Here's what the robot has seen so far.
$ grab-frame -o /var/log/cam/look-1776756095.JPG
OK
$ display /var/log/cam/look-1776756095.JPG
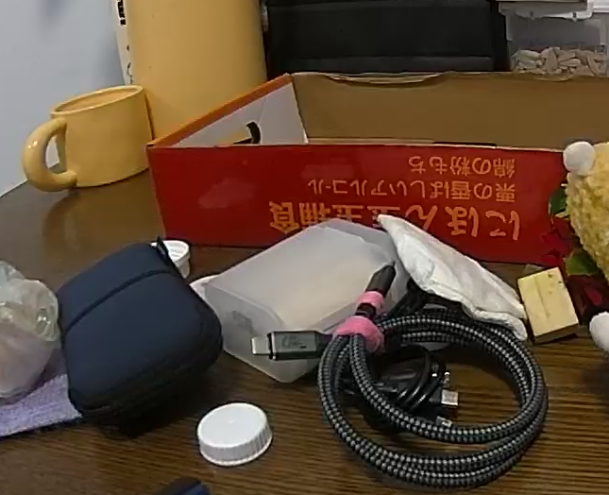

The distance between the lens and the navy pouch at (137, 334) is 29.6 centimeters.
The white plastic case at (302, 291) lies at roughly 31.5 centimeters from the camera.
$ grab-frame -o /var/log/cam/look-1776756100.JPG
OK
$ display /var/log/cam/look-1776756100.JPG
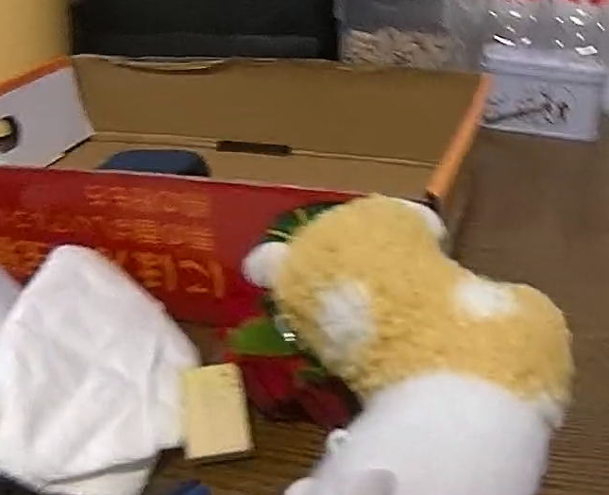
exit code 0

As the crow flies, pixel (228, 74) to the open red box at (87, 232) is 23.0 centimeters.
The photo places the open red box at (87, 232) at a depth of 30.6 centimeters.
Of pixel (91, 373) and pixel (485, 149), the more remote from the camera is pixel (485, 149).
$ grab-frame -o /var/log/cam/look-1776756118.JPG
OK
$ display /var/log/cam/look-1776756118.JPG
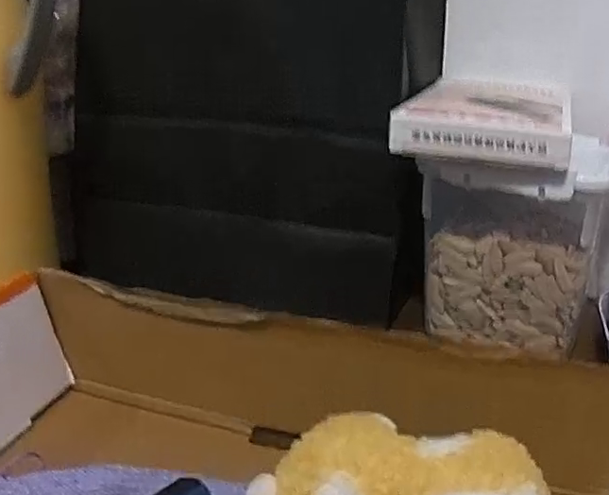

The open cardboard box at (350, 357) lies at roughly 31.0 centimeters from the camera.
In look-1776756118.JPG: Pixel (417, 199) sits 44.3 centimeters from the camera.
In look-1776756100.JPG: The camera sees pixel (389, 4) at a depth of 56.9 centimeters.
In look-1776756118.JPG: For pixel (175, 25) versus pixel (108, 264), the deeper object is pixel (108, 264).
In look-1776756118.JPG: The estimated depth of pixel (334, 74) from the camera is 42.2 centimeters.
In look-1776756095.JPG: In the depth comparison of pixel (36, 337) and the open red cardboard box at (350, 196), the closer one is pixel (36, 337).
